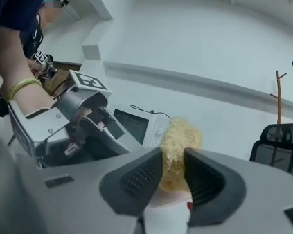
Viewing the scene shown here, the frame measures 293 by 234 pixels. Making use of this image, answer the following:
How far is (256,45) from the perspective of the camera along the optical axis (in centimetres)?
59.6

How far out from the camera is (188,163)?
0.329ft

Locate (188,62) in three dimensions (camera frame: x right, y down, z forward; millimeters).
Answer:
(416, -559, 897)

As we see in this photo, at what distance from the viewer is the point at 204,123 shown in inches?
37.06

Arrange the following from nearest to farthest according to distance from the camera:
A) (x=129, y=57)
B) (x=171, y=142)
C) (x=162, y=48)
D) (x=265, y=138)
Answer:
(x=171, y=142)
(x=265, y=138)
(x=162, y=48)
(x=129, y=57)

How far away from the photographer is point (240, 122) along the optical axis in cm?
79.9

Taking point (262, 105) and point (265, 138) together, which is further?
point (262, 105)

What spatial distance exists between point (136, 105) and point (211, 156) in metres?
1.158

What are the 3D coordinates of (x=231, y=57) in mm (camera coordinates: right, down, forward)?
(870, -601, 729)

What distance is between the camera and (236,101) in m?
0.824

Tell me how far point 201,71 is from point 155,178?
1033 millimetres

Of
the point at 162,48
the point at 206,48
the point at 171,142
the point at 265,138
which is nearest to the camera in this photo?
the point at 171,142

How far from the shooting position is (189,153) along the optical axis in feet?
0.325

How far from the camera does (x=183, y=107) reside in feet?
3.360

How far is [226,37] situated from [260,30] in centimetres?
67.4

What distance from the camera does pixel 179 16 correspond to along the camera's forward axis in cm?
97.7

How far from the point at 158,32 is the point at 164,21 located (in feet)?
0.742

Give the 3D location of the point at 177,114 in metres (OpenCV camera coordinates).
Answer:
(0.318, -0.020, 1.043)

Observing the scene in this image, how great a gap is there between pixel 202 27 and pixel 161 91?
978 millimetres

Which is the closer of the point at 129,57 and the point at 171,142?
the point at 171,142

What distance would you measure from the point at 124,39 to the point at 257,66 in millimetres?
1718

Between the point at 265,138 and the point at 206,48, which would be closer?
the point at 265,138

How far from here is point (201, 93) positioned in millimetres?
964
